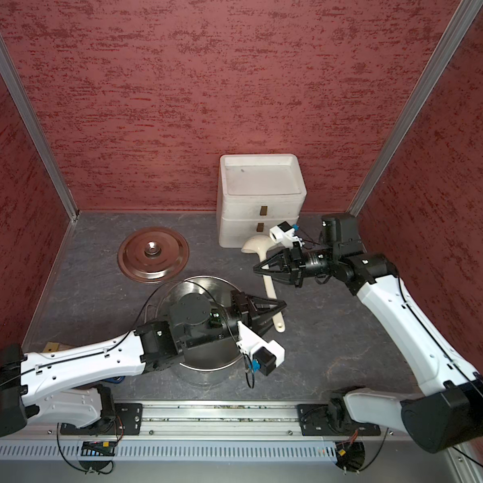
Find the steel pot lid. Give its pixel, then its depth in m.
(149, 255), 1.080 m
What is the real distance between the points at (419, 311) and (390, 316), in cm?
4.3
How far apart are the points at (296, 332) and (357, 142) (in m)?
0.686
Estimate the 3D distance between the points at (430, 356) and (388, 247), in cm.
72.1
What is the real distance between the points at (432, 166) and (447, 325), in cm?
45.3
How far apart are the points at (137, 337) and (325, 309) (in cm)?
69.5
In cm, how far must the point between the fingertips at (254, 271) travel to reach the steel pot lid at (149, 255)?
53.1
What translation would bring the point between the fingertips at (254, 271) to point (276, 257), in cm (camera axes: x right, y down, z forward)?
4.5, -3.0, -1.1
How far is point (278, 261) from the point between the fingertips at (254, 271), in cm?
6.0
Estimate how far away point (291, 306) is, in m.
0.971
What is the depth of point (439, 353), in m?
0.424
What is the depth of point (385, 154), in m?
1.022
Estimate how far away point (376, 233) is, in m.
1.112
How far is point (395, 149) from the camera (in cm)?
100.5
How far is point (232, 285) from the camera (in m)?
0.817
